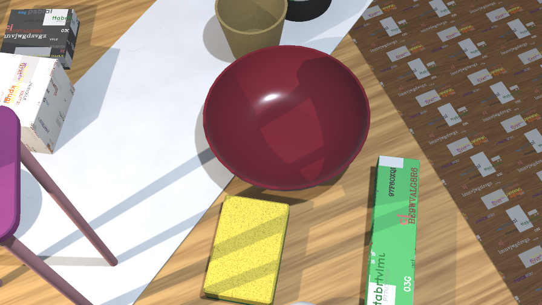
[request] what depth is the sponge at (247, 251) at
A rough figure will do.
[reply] 0.66 metres.
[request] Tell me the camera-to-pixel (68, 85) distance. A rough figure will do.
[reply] 0.76 metres.
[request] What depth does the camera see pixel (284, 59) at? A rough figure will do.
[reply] 0.75 metres.
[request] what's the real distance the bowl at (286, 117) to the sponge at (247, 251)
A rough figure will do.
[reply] 0.18 metres.
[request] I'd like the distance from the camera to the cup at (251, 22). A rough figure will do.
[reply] 0.80 metres.
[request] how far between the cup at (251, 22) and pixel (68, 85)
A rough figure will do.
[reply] 0.24 metres.
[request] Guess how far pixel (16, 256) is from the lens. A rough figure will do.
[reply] 0.41 metres.
